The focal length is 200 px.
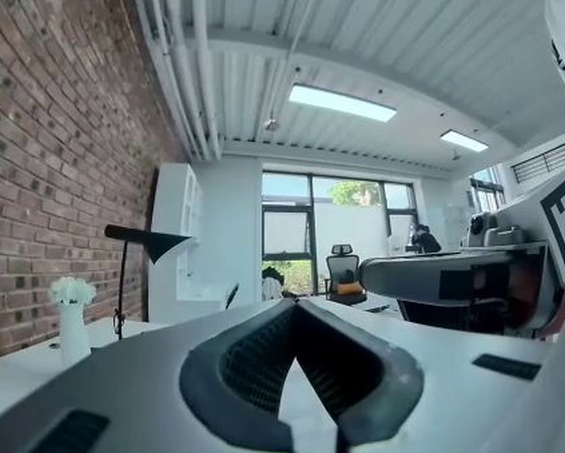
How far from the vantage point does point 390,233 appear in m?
3.867

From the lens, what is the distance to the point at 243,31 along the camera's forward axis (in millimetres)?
1221

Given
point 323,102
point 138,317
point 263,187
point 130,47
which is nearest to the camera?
point 130,47

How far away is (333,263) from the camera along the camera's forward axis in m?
3.105

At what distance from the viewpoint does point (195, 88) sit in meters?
1.744

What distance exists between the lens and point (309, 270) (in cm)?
342.7

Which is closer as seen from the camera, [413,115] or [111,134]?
[111,134]

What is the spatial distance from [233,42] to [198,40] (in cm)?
31.0

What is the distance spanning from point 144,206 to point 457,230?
5.497m

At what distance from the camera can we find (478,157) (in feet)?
10.643

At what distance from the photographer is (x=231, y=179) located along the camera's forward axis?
3022 mm

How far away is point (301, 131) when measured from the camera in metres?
2.872

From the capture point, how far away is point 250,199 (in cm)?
304.4

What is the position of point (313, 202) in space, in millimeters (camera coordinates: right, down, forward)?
(552, -429, 3574)

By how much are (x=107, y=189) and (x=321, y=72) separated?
2.139 m

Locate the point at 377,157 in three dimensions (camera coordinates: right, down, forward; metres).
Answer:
(1.907, -1.370, 3.643)

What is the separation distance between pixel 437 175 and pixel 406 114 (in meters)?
2.631

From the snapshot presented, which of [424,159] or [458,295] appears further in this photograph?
[424,159]

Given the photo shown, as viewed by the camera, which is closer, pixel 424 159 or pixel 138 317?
pixel 138 317

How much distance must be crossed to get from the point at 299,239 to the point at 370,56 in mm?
2799

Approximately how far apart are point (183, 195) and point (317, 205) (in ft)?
8.068

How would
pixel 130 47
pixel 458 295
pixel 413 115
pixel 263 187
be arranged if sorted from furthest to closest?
pixel 263 187
pixel 413 115
pixel 130 47
pixel 458 295

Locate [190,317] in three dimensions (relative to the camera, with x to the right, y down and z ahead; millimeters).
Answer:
(-735, 738, 1509)
